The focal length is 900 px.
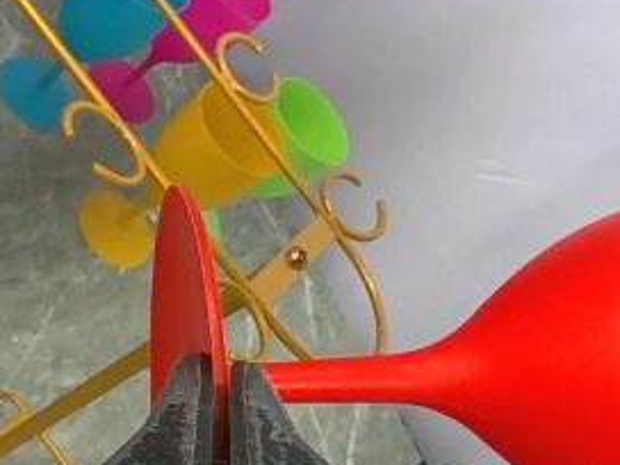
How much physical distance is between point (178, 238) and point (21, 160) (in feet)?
1.905

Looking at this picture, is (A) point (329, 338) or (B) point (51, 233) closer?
(B) point (51, 233)

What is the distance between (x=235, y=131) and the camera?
661mm

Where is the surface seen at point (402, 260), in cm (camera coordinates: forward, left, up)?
(94.1, -9.4, -3.0)

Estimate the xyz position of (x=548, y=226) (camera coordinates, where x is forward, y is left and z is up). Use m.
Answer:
(0.851, -0.220, 0.005)

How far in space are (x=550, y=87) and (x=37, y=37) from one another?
1.524ft

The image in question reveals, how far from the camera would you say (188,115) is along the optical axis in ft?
2.115

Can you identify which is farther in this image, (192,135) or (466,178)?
(466,178)

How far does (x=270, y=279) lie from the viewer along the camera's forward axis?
328 millimetres

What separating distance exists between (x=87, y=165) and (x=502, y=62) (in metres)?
0.391

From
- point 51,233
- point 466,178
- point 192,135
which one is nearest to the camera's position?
point 192,135

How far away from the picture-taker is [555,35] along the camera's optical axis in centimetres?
81.7

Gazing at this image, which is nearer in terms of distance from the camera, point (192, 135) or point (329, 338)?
point (192, 135)

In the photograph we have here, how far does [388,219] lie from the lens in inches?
37.00

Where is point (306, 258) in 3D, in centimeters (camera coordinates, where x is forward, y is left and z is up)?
(34.8, 0.2, -1.0)

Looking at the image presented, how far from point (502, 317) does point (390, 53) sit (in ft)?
2.472

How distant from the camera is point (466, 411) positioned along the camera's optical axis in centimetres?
18.1

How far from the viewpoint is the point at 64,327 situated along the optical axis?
2.174 feet

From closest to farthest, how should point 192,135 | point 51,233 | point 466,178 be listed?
1. point 192,135
2. point 51,233
3. point 466,178

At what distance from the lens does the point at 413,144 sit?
91.2cm

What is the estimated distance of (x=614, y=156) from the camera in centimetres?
80.7

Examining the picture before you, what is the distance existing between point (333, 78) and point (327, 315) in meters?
0.249
